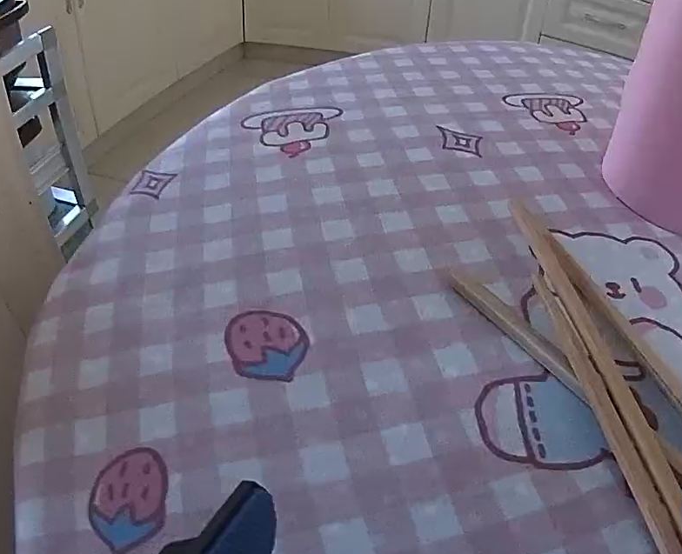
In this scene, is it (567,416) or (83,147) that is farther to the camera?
(83,147)

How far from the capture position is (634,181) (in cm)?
21.9

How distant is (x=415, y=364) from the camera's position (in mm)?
165

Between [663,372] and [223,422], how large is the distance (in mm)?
144

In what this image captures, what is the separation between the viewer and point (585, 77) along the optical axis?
0.338m

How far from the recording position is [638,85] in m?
0.205

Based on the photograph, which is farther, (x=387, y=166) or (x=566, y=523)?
(x=387, y=166)

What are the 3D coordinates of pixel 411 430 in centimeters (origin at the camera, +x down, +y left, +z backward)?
(4.4, -1.9, -14.8)

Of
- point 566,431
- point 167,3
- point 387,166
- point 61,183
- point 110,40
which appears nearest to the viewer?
point 566,431

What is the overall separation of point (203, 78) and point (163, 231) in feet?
6.596

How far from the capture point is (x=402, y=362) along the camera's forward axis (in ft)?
0.545

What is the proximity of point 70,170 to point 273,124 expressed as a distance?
681 millimetres

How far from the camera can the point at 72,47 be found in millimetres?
1340

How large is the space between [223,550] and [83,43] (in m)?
1.681

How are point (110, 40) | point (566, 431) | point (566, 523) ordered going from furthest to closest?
point (110, 40), point (566, 431), point (566, 523)

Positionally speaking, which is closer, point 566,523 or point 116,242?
point 566,523

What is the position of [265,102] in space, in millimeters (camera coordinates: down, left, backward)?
(-101, 48, -302)

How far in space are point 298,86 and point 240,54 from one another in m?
2.069

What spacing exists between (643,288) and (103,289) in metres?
0.211

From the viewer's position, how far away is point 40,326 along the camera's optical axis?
0.605 ft

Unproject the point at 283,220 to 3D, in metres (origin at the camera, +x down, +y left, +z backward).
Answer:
(-0.023, 0.024, -0.220)

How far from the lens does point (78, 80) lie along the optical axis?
1.420 metres

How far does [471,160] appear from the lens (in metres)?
0.252
